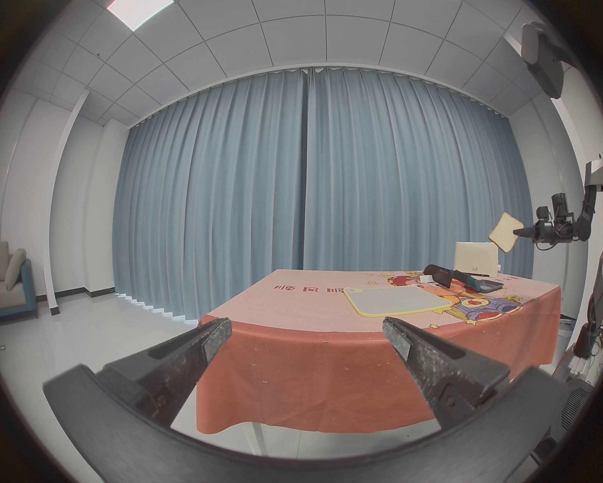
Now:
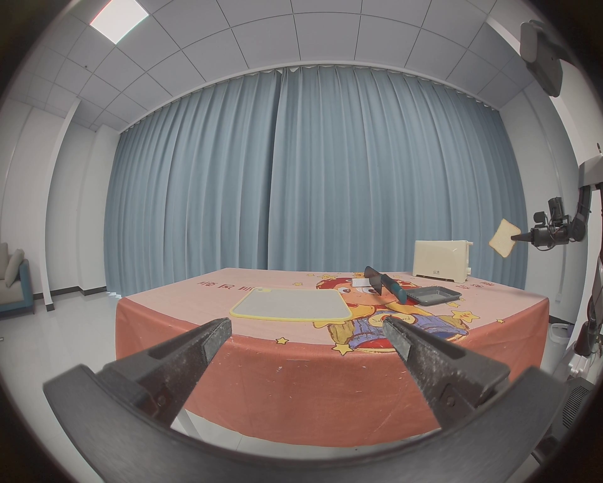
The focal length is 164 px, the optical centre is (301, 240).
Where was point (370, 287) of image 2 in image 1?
[435, 282]
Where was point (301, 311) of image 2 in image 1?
[413, 304]
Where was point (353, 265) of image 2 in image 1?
[385, 266]
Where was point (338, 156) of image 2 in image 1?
[369, 159]
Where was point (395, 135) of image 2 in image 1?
[420, 141]
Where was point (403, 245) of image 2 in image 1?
[429, 245]
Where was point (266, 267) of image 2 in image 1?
[300, 268]
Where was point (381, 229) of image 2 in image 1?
[410, 230]
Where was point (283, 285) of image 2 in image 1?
[362, 285]
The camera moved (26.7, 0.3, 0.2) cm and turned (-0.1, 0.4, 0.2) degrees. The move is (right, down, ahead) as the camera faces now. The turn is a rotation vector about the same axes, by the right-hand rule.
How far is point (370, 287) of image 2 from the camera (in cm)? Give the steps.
Match in image 1: (435, 282)
Lens distortion: too large to triangulate
Estimated depth ≈ 49.9 cm
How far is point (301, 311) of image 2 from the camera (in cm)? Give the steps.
Match in image 1: (413, 304)
Lens distortion: too large to triangulate
Estimated depth ≈ 33.1 cm
